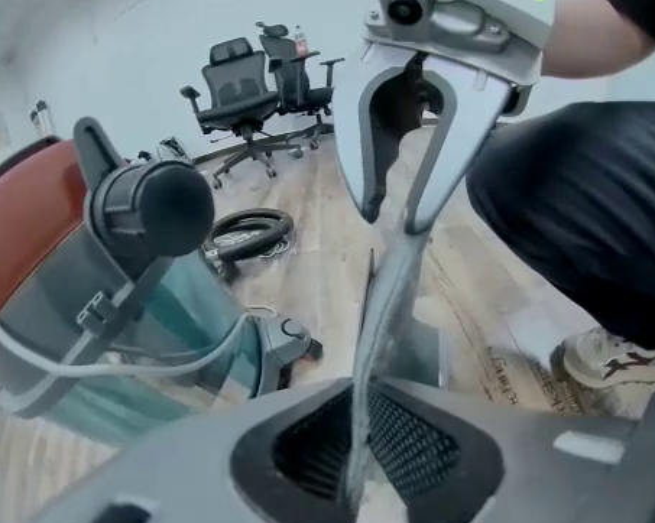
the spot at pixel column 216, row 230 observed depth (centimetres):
74.1
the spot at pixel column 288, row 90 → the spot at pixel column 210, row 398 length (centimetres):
198.0
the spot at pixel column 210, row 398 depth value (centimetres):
20.5
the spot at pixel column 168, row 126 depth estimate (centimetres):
205.2
